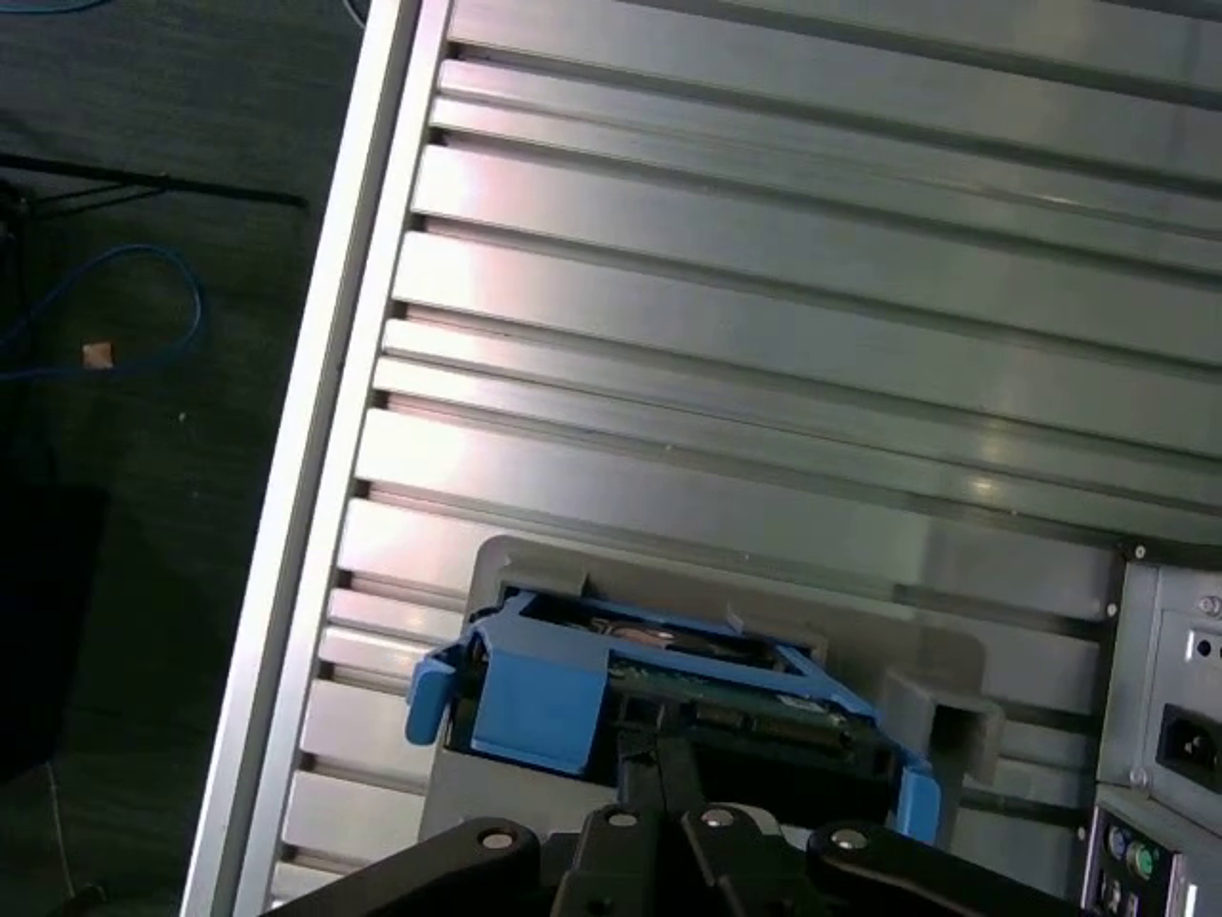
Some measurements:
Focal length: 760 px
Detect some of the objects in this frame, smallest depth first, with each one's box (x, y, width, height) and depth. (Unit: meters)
- blue hard drive caddy: [407, 592, 534, 250]; 0.165 m
- blue cable: [0, 245, 204, 137]; 1.182 m

